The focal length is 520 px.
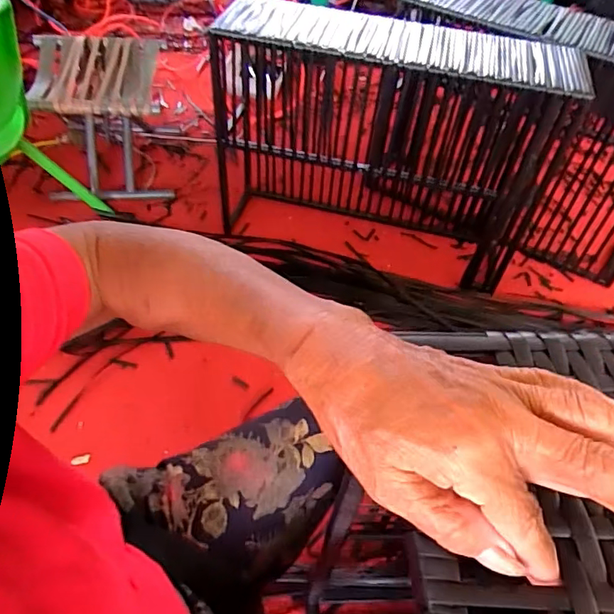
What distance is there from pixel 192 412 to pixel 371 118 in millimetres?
1084

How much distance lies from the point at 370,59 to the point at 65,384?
0.83 m

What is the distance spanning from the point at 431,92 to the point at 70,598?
1405mm

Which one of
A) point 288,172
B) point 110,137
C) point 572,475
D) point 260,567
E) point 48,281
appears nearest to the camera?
point 572,475

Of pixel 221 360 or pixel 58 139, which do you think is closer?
pixel 221 360

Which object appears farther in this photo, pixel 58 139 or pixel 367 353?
pixel 58 139

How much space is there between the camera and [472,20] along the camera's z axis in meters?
1.02

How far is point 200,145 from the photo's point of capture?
1560mm

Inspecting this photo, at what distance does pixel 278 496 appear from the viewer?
50.0 centimetres

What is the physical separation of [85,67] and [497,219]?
1.11m

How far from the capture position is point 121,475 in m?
0.50

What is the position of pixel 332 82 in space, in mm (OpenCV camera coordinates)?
(88, -765, 1753)

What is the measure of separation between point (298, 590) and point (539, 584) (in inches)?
27.43

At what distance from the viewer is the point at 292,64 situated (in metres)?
1.72

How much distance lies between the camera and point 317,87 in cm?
177.7

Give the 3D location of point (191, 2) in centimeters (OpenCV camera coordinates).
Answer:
(-50.4, -133.0, 225.2)

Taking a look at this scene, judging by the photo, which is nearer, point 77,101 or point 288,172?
point 77,101

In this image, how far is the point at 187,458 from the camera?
0.51 meters

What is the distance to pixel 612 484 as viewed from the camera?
0.18 metres

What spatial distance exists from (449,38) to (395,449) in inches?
39.51

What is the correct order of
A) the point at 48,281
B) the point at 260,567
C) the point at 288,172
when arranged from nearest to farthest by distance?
the point at 48,281
the point at 260,567
the point at 288,172

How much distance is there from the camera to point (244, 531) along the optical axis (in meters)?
0.49

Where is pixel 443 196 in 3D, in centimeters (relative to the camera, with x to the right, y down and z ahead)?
(36.3, -29.5, 137.7)
